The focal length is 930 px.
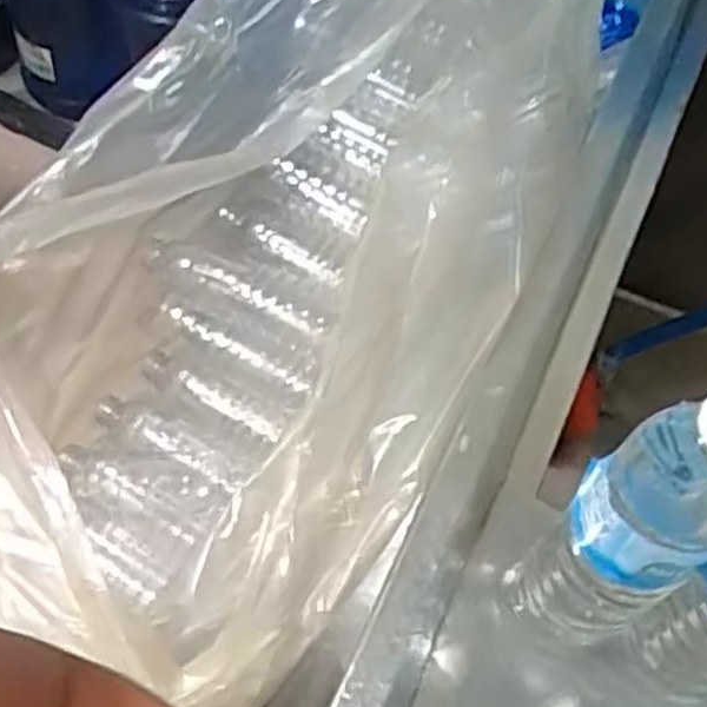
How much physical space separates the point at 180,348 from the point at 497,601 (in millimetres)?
482

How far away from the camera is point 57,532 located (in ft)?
1.76

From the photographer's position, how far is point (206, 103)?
750mm

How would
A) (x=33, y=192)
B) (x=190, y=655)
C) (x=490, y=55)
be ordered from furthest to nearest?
(x=490, y=55) → (x=33, y=192) → (x=190, y=655)

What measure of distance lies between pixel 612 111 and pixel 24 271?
18.67 inches

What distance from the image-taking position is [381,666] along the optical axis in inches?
19.06

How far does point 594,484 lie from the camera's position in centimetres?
41.8

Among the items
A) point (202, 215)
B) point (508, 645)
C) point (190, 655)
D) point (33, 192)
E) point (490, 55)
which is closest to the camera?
point (508, 645)

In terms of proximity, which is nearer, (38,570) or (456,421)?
(38,570)

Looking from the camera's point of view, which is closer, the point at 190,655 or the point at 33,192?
the point at 190,655

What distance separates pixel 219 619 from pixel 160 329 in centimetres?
38.6

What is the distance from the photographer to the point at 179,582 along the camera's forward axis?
0.64 m

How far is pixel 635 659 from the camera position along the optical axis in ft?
1.67

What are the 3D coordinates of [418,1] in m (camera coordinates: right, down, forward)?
(0.047, -0.266, 0.741)

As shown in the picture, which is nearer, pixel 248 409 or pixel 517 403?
pixel 517 403

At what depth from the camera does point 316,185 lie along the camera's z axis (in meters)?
0.89

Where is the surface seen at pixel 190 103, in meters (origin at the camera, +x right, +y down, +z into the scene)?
(-0.130, -0.197, 0.740)

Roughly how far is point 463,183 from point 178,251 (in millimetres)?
276

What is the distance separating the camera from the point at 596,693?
50.5 cm

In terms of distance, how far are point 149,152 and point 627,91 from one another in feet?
1.26

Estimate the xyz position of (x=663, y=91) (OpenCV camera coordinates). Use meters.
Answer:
(0.245, -0.208, 0.798)

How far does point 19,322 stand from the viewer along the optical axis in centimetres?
69.2

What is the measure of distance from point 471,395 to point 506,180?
0.504 feet
